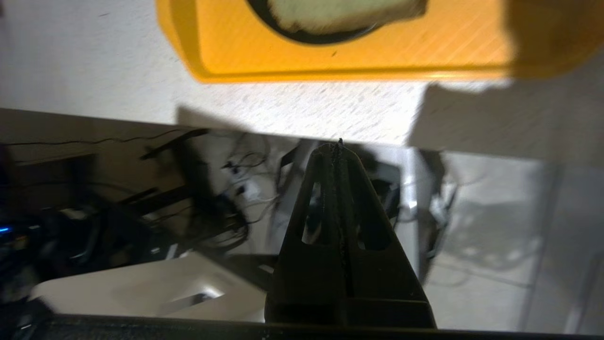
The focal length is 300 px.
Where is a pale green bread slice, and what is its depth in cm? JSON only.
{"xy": [317, 17], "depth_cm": 26.4}
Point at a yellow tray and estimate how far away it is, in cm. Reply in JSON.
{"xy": [481, 39], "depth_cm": 23.5}
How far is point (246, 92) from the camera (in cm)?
36.3
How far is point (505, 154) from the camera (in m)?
0.25
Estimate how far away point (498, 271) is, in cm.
97.0
